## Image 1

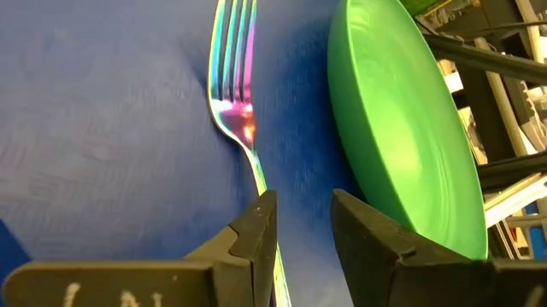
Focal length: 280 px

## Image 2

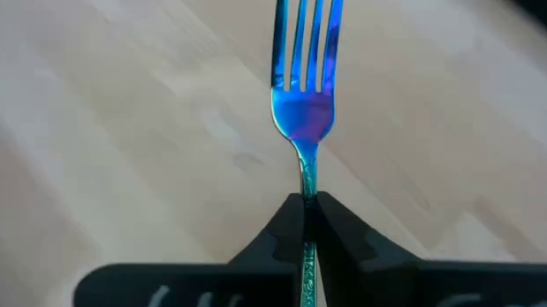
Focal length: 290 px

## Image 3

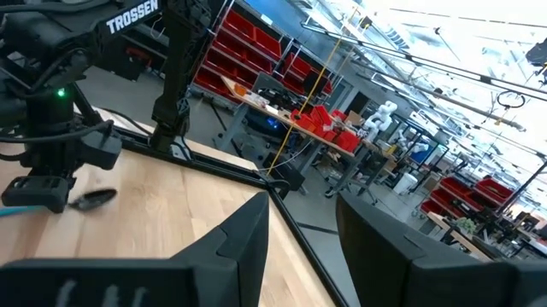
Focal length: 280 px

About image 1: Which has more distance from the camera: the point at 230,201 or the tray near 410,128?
tray near 410,128
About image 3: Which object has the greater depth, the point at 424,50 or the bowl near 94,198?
point at 424,50
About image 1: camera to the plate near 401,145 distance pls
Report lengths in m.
0.250
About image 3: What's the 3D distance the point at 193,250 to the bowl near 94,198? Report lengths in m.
0.518
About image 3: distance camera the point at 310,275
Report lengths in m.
0.633
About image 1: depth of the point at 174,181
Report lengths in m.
0.103
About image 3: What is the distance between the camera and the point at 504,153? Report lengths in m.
4.531
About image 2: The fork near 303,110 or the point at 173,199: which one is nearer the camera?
fork near 303,110
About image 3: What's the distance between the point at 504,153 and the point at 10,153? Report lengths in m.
5.880
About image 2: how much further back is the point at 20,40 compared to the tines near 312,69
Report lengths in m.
0.085
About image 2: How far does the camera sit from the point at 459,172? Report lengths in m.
0.163
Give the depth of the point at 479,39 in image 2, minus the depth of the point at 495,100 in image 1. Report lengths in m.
-0.339
